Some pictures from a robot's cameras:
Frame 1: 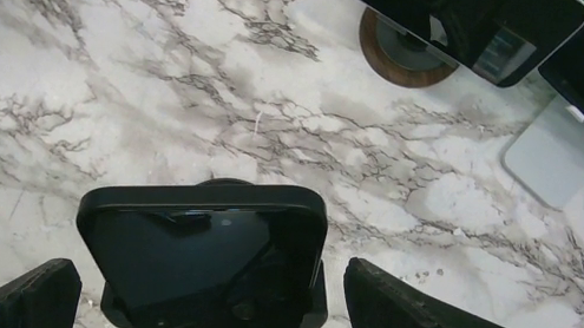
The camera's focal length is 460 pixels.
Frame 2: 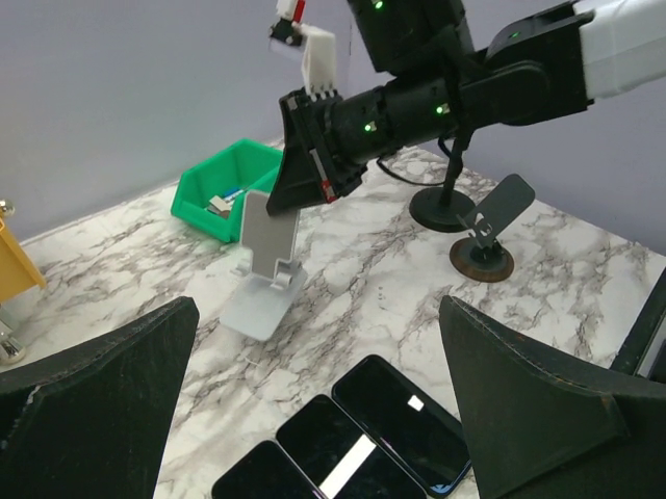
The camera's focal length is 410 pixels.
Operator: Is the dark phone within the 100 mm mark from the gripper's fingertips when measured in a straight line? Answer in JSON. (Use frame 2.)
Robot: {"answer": false}
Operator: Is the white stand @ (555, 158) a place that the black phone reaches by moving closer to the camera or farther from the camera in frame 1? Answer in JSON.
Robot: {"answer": "farther"}
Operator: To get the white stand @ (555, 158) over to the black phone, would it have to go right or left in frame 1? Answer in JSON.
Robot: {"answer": "left"}
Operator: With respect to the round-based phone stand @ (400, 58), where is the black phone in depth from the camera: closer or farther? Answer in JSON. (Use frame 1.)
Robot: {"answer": "closer"}
